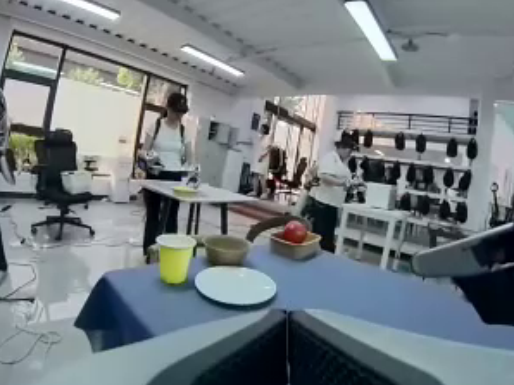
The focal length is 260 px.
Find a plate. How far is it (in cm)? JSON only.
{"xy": [237, 287], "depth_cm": 46.2}
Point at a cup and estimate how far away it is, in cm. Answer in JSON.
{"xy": [175, 249], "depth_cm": 42.8}
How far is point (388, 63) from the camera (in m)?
3.583
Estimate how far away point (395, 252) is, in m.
3.092
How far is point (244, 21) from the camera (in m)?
3.106
